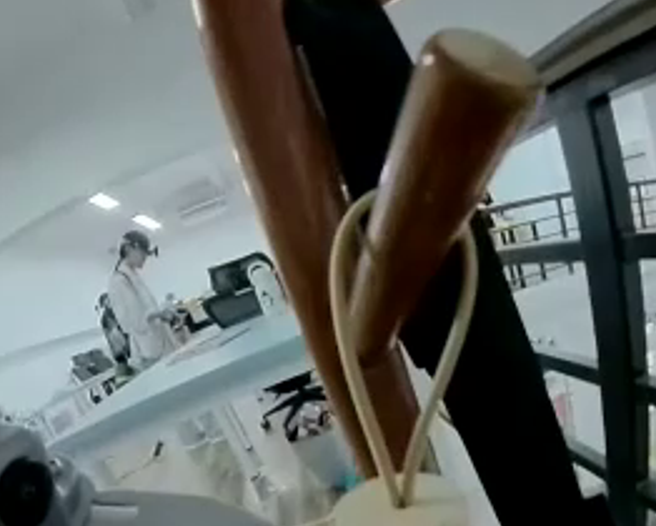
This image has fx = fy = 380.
(1) Estimate how far the spot at (118, 447) lies from the spot at (622, 199) in the physical scene. Measure in mm. Tell me briefly.
Solution: The spot at (118, 447) lies at a distance from the spot at (622, 199) of about 862 millimeters.
(2) distance camera the spot at (604, 321)
Measure in mm. Tell me briefly.
Solution: The spot at (604, 321) lies at roughly 381 millimeters from the camera.
(3) Distance from the spot at (153, 524) to the spot at (652, 507), in mm? Tell me briefly.
Solution: The distance of the spot at (652, 507) from the spot at (153, 524) is about 634 millimeters.
(4) Would you say the spot at (153, 524) is behind the spot at (652, 507), depth-wise, from the camera's view?
Solution: no
(5) Please estimate how far the spot at (604, 321) lies from the spot at (619, 404). Measure in mm. Tell me briefly.
Solution: The estimated distance from the spot at (619, 404) to the spot at (604, 321) is 120 millimeters.
(6) From this vantage point, how far off is the spot at (622, 199), in mm? Tell me briefly.
Solution: In this image, the depth of the spot at (622, 199) is roughly 350 millimeters.
